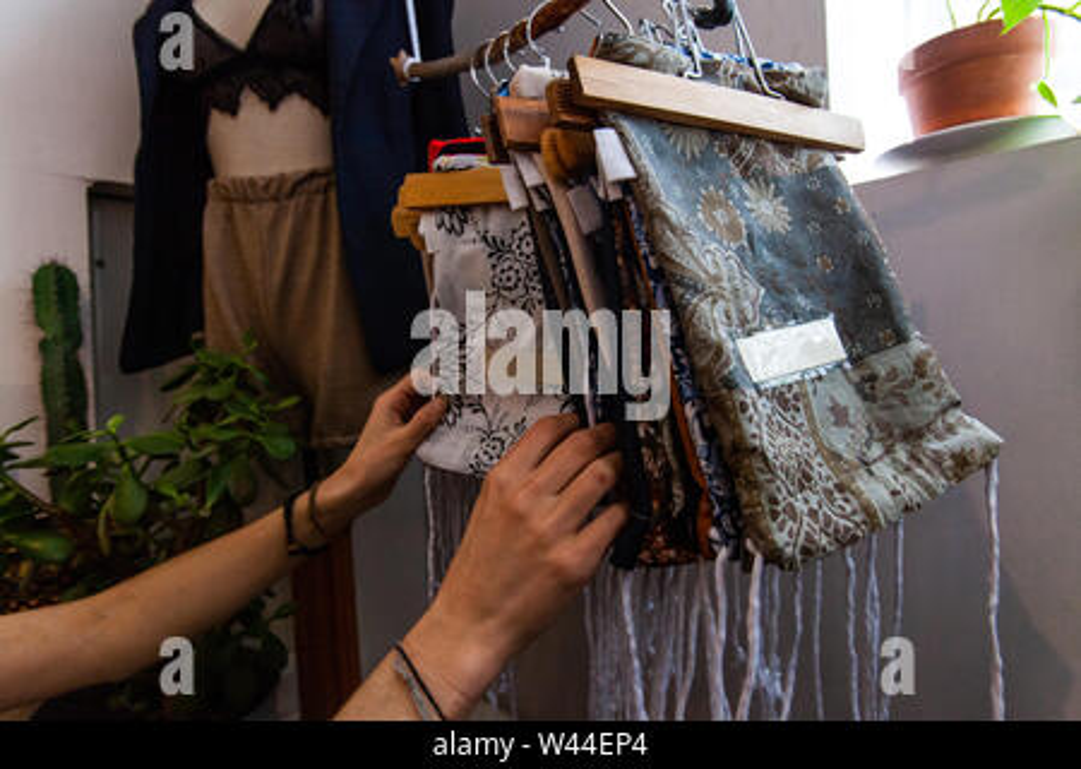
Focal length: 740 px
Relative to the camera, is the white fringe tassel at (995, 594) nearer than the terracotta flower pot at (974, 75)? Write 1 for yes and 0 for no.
1
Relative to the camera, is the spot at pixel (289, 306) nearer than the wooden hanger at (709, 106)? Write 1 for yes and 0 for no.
0
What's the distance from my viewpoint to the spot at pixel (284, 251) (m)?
1.260 meters
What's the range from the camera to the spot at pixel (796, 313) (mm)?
638 millimeters
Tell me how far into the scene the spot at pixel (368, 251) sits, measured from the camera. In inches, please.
48.0 inches
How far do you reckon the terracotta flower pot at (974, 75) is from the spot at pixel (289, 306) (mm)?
1074 millimeters
